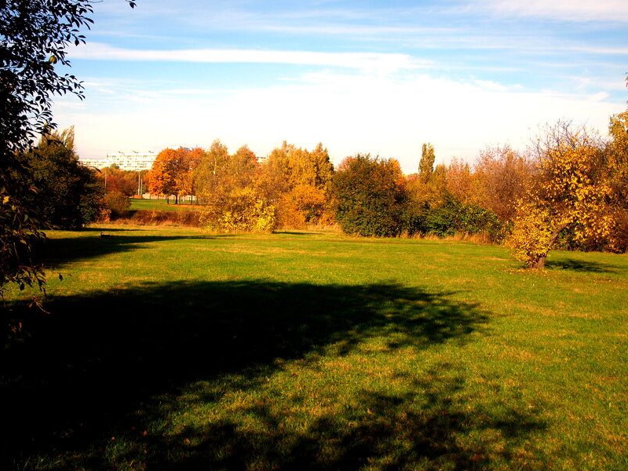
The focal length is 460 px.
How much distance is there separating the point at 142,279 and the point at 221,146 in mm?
52076

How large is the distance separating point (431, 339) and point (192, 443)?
17.2 feet

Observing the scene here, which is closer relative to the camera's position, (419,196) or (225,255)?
(225,255)

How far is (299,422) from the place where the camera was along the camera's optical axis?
5.09m

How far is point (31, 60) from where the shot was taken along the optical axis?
4348 mm

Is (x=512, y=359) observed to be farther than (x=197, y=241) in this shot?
No

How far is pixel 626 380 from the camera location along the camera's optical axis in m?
6.87

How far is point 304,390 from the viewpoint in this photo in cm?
598

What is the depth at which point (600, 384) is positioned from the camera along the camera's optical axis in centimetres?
668

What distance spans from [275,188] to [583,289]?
34386mm

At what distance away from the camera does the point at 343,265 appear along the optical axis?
17829 millimetres

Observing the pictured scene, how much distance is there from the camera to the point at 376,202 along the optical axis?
33891 mm

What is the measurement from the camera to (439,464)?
4435 millimetres

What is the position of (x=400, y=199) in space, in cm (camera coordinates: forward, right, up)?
(3453, 646, 272)

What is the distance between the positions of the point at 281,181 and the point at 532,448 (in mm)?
45605

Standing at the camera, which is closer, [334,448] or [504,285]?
[334,448]

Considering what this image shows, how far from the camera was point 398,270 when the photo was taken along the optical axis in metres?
17.1

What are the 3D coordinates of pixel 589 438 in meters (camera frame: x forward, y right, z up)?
(5.13, 2.90, -2.12)

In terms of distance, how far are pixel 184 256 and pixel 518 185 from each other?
2536cm

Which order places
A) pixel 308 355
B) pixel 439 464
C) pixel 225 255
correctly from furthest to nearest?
pixel 225 255, pixel 308 355, pixel 439 464

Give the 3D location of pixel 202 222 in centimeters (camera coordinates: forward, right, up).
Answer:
(3593, -883, 106)

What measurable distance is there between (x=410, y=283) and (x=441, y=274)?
2525 millimetres

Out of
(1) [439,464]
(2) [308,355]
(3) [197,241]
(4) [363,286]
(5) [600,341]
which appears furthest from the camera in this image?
(3) [197,241]
